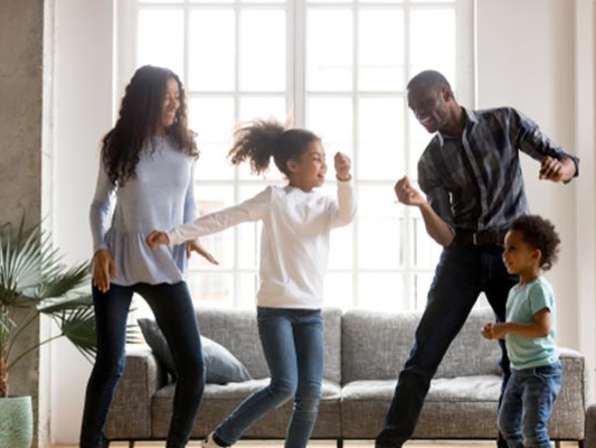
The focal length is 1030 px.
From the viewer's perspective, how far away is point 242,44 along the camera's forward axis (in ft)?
18.0

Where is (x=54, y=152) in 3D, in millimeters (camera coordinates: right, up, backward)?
(-1235, 360, -5245)

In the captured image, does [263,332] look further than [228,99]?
No

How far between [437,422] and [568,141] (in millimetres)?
1795

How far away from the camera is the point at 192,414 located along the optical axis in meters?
3.29

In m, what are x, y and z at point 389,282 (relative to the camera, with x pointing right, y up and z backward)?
(0.48, -0.31, -5.44)

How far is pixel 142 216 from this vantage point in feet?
11.0

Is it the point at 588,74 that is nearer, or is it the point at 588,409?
the point at 588,409

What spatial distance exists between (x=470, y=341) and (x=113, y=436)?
66.0 inches

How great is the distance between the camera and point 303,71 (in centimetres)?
546

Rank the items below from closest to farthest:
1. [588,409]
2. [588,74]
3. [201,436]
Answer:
[588,409] < [201,436] < [588,74]

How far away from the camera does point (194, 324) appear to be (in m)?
3.30

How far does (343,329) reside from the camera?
4.92 meters

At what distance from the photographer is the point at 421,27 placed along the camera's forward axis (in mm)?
5464

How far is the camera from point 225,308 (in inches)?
195

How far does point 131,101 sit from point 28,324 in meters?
1.69

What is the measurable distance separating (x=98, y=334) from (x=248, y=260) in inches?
87.7

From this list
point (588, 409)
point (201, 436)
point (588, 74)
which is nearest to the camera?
point (588, 409)

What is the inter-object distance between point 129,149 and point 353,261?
2.27 meters

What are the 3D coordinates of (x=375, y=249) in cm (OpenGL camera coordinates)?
(41, -13, -545)

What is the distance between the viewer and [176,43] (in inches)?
216

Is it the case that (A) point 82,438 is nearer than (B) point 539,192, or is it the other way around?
(A) point 82,438

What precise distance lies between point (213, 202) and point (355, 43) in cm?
113
